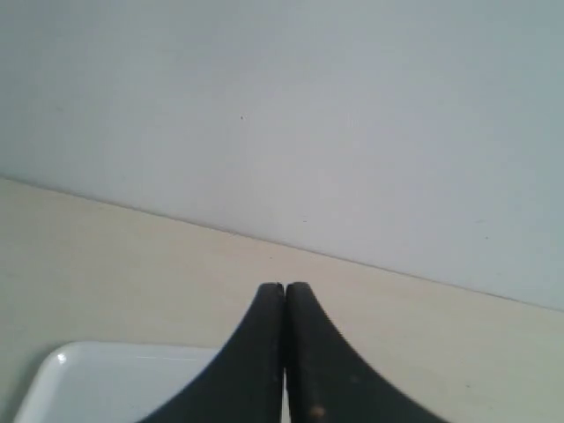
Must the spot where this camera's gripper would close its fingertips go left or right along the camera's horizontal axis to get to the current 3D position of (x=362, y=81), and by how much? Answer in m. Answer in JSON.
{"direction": "right", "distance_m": 0.081}

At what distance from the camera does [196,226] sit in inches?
23.74

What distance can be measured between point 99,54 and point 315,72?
0.235 meters

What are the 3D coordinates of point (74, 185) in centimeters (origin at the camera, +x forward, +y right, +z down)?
(60.1, -28.3, -1.2)

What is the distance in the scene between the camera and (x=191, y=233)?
0.590 m

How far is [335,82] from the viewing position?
443mm

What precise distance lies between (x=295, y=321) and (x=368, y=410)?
3.3cm

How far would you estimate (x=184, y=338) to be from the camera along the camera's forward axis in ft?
1.478

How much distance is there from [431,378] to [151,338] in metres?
0.290

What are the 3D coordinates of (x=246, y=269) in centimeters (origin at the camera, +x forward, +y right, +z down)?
(54.7, -4.3, 9.4)

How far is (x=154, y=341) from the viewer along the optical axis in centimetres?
44.3

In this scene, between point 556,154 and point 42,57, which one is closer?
point 556,154

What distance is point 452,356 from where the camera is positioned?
0.477 metres

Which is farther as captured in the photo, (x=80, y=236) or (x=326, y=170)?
(x=80, y=236)

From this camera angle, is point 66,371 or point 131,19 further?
point 131,19

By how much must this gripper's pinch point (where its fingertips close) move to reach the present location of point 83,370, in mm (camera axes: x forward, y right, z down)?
(285, -184, 129)

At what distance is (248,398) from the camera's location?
2.62 inches

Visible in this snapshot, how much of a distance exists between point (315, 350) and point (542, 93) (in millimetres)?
427

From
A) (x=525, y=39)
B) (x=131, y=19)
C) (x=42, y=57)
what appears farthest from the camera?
(x=42, y=57)

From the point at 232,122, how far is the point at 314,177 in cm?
11.7

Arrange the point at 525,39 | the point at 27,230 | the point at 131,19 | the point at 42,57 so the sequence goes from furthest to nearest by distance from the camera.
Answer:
the point at 27,230 → the point at 42,57 → the point at 131,19 → the point at 525,39

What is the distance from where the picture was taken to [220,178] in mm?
546

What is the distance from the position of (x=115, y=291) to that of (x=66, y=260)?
81 millimetres

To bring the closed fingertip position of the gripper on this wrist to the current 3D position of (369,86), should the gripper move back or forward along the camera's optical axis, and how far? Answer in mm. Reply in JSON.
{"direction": "forward", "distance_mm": 319}

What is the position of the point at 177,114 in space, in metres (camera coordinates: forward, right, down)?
(0.501, -0.118, -0.092)

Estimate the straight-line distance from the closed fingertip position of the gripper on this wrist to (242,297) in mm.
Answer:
400

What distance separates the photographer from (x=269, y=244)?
1.941 feet
